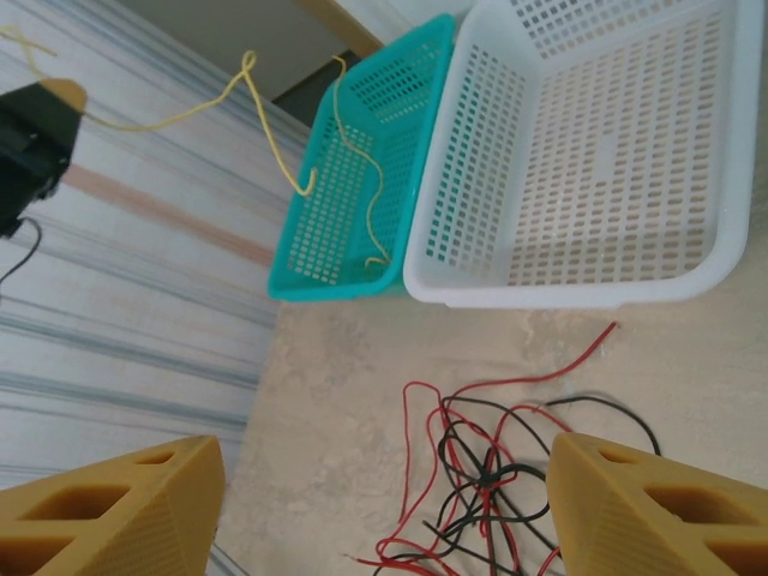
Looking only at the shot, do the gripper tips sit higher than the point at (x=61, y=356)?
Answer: no
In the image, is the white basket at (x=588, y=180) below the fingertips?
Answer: no
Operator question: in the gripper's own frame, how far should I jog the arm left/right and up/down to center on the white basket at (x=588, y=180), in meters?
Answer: right by 0.192 m / down by 0.040 m
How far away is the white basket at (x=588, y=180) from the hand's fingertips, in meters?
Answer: 0.427 m
